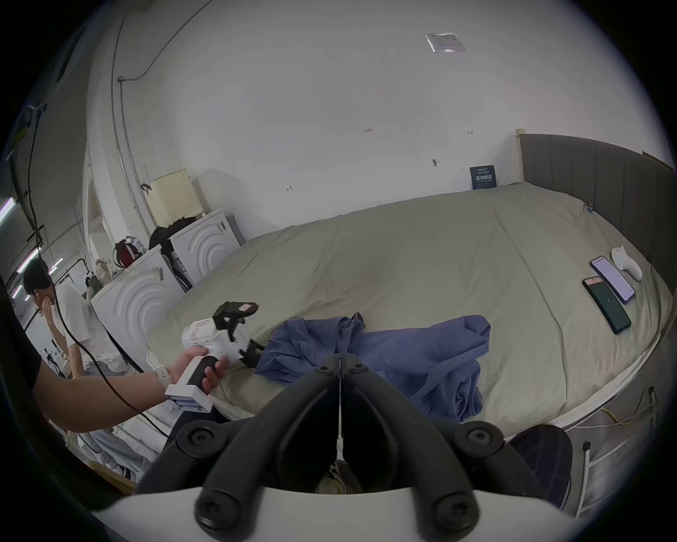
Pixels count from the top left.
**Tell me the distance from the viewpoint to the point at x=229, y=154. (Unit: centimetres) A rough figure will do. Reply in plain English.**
Looks like 126 centimetres.

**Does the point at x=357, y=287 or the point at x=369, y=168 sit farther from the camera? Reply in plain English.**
Probably the point at x=369, y=168.

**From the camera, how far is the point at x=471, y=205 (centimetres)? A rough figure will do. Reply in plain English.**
I'd estimate 70 centimetres.

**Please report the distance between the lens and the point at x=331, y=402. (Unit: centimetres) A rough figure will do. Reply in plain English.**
Somewhere near 8 centimetres.

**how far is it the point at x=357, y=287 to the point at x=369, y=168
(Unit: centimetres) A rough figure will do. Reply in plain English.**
It's about 93 centimetres.

